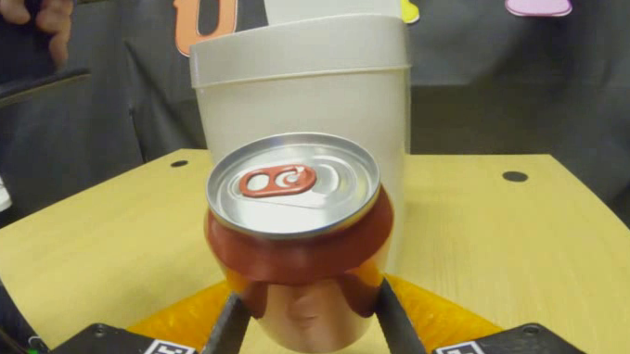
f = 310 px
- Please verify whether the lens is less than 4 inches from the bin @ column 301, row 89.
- Nope
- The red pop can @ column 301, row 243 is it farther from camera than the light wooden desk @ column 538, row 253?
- Nope
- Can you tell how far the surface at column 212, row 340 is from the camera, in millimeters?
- 85 millimeters
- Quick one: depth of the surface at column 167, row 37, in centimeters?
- 82 centimeters
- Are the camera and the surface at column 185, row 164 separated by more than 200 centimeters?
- Nope
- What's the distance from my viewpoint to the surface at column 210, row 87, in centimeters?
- 23 centimeters
